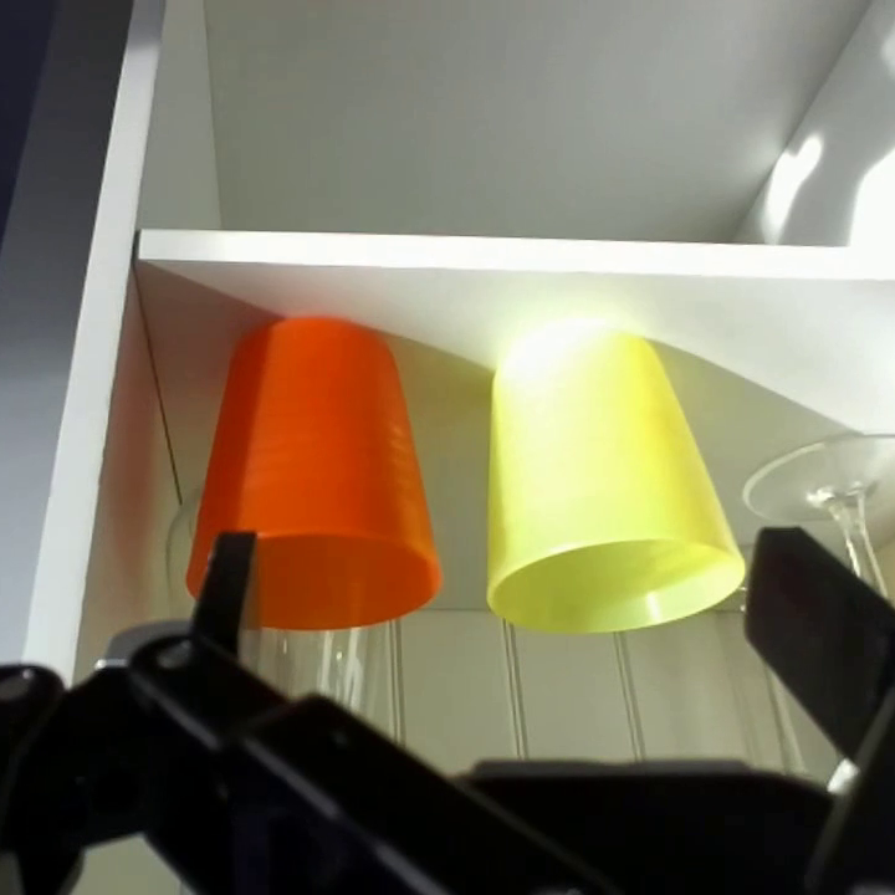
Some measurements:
Give the true size of the orange cup near (320, 460) along its longest axis. 4 inches
Give the true size of the yellow cup near (594, 465) along its longest axis. 4 inches
I'm curious how wide the yellow cup near (594, 465) is. 3 inches
